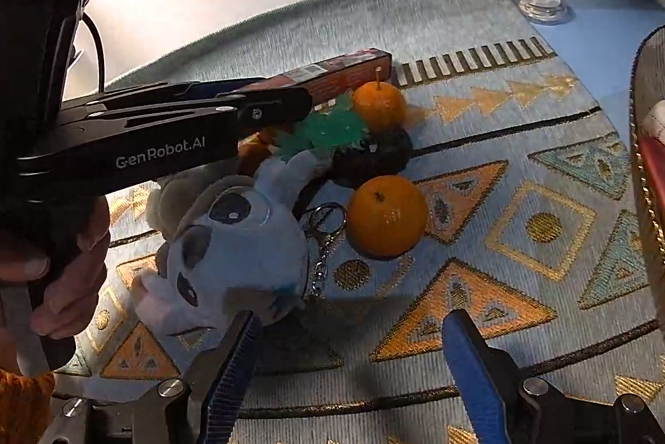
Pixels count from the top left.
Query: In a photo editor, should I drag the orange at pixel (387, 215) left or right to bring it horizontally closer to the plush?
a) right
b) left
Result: b) left
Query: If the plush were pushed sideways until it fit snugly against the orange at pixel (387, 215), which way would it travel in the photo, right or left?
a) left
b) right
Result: b) right
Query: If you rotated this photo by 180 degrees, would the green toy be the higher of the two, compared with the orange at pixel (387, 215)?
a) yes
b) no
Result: b) no
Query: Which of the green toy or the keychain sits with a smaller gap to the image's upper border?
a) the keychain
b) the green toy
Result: b) the green toy
